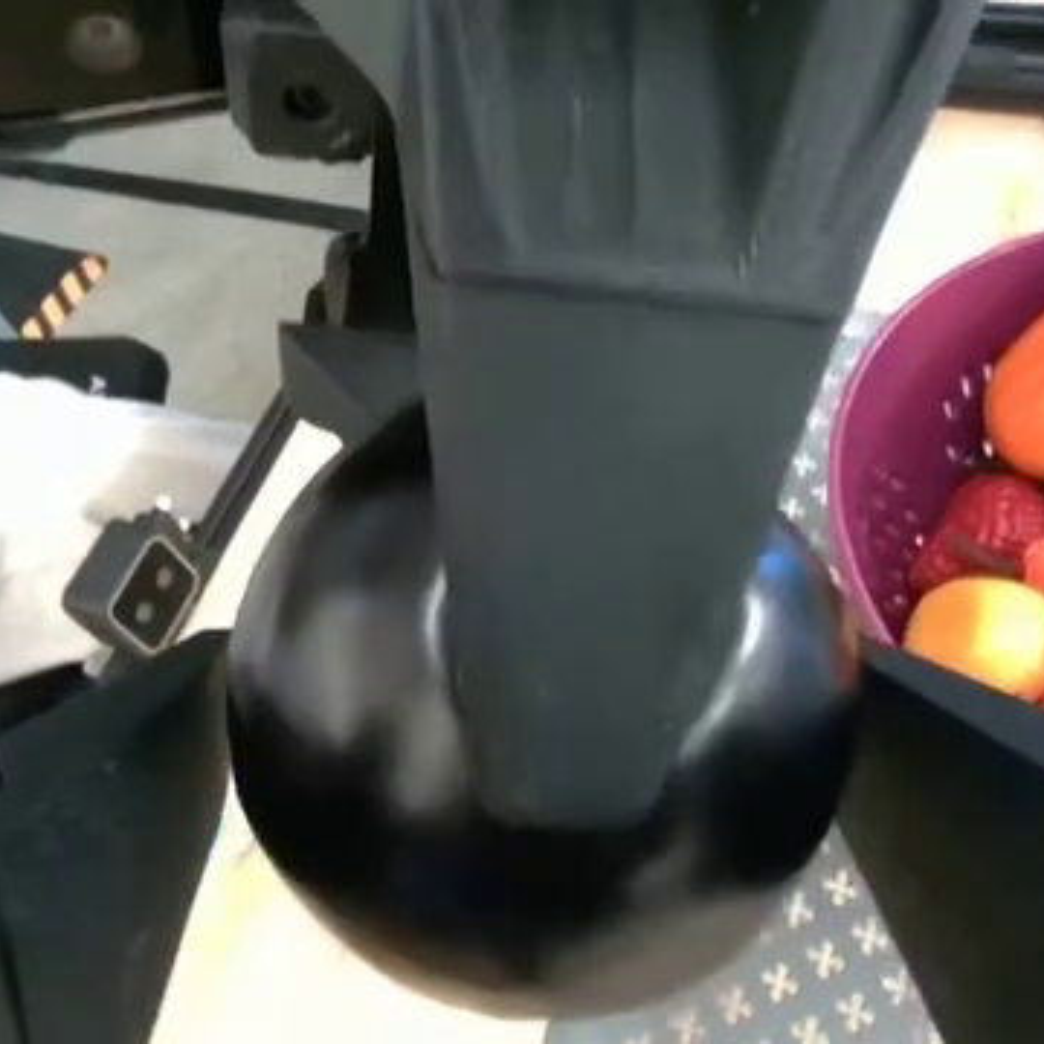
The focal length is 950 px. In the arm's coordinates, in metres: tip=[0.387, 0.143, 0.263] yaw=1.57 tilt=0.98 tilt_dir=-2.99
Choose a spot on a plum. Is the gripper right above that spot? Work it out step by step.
Plum: at (332, 697)
Where the gripper would land: (544, 676)
Gap right in the picture ≈ -0.016 m
Gap up in the picture ≈ -0.013 m
Picture right, in the arm's axes = (cos(yaw), sin(yaw)) = (cos(1.57), sin(1.57)) = (0.001, 1.000)
Picture up, in the arm's axes = (-sin(yaw), cos(yaw)) = (-1.000, 0.001)
Move = gap right * picture right + gap up * picture up = -0.016 * (0.001, 1.000) + (-0.013) * (-1.000, 0.001) = (0.013, -0.016) m
New position = tip + move = (0.387, 0.143) + (0.013, -0.016) = (0.400, 0.127) m
Distance to move = sqrt(0.013^2 + (-0.016)^2) = 0.021 m
Lined up (within 0.02 m)? 0.021 >= 0.02, so no
